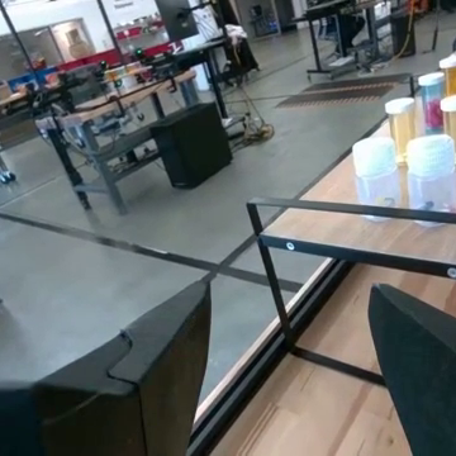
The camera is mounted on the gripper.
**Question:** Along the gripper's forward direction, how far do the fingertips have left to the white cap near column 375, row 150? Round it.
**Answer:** 0.21 m

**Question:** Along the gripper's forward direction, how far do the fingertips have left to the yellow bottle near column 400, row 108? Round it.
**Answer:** 0.30 m

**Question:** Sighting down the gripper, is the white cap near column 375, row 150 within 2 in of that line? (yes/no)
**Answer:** No

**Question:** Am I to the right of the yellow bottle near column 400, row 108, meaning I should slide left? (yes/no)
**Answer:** No

